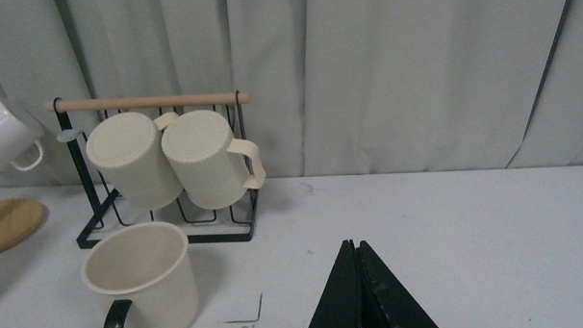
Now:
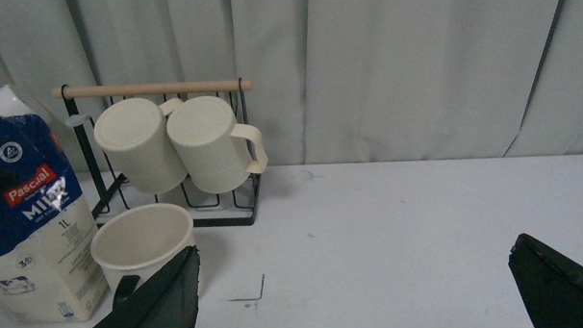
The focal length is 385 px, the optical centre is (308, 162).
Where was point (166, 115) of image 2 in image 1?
[161, 130]
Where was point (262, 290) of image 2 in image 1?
[259, 311]
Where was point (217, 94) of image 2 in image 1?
[214, 107]
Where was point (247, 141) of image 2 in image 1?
[244, 157]
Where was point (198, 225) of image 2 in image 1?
[195, 241]
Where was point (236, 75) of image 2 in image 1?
[233, 87]
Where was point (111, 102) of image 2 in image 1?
[105, 116]
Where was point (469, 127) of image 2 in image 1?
[472, 138]
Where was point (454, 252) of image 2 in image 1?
[458, 269]
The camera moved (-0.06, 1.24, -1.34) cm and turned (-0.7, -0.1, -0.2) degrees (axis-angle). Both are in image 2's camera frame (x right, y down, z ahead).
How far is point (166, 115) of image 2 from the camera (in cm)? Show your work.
In image 1: (161, 130)
Lens distortion: small
Corrected for the turn = (161, 130) rotated by (0.7, 0.1, 0.2) degrees = (162, 125)
Shift in y = 125 - 115 = 10 px
Pixels from centre = 125 - 162 = -37 px
Depth = (focal length * move down - pixels from centre * move ahead) / shift = (385 * 1.24 - (-37) * (-1.34)) / 10 = (477.4 - 49.58) / 10 = 427.82 / 10 = 42.8 cm
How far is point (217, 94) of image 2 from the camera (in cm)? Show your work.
In image 1: (214, 107)
Lens distortion: small
Corrected for the turn = (214, 107) rotated by (0.7, 0.1, 0.2) degrees = (215, 102)
Shift in y = 102 - 94 = 8 px, too small to triangulate
Estimated depth ≈ 49.2 cm
